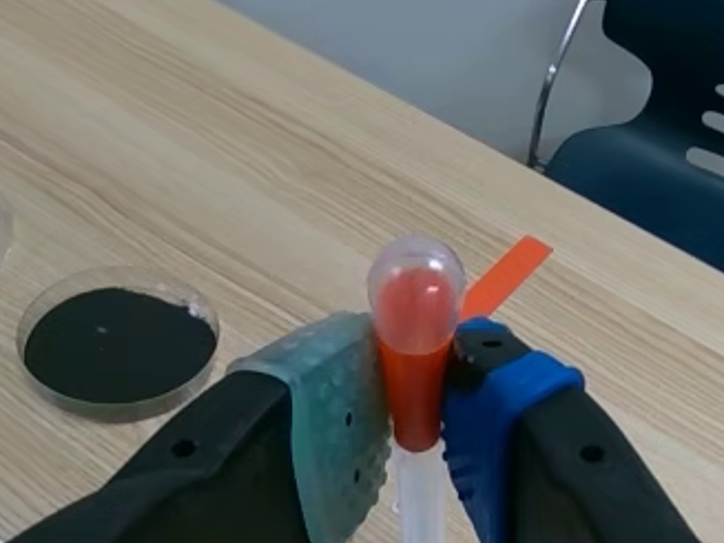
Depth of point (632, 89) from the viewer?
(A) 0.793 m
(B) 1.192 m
(B) 1.192 m

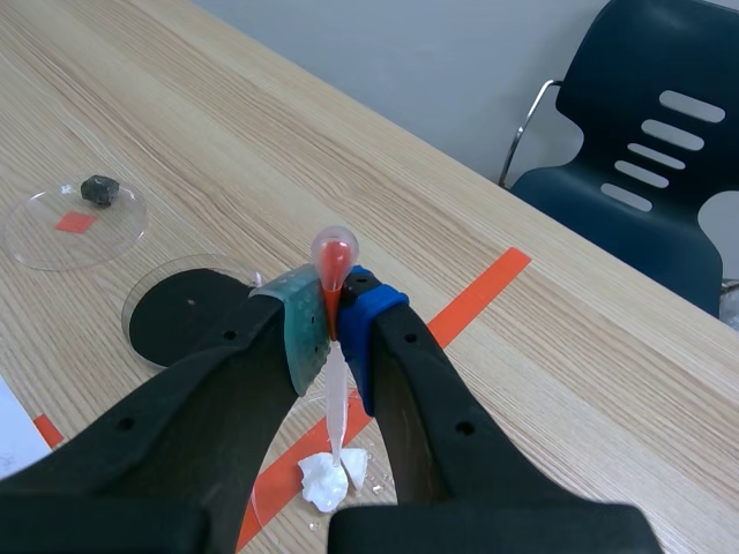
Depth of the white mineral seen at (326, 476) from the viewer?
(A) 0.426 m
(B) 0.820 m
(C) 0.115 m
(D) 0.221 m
(D) 0.221 m

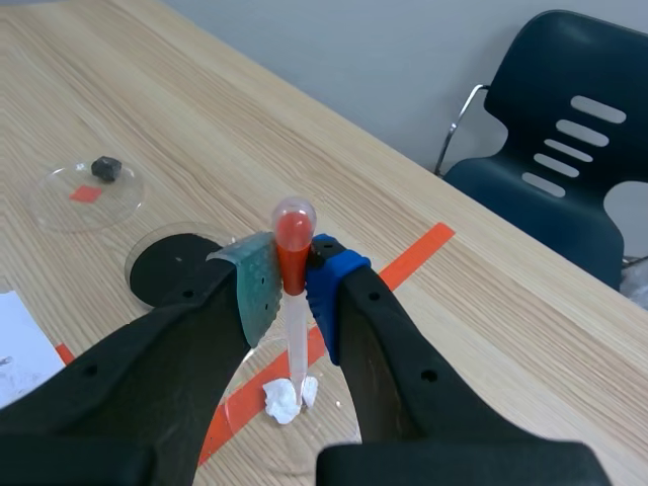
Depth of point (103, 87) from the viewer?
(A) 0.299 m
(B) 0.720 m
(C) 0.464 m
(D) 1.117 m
(C) 0.464 m

